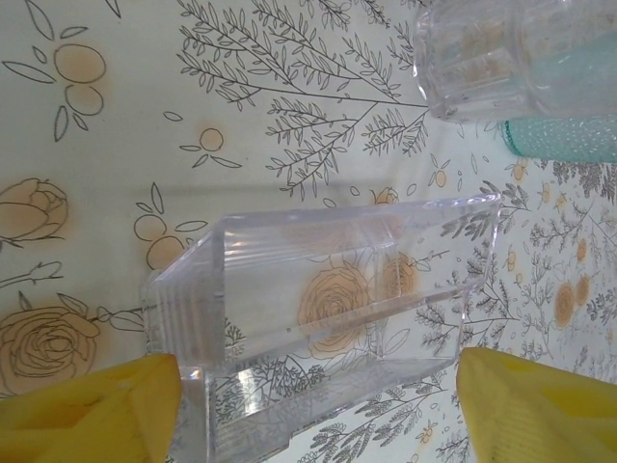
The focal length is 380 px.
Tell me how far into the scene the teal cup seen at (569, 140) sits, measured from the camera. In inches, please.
8.3 inches.
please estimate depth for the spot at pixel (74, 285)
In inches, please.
4.3 inches.
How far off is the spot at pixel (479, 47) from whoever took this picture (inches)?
6.4 inches.
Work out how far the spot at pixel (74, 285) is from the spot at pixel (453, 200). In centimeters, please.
18.5 centimeters.
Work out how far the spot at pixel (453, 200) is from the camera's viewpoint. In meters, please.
0.212 meters.
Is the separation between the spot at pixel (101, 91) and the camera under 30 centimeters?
Yes.
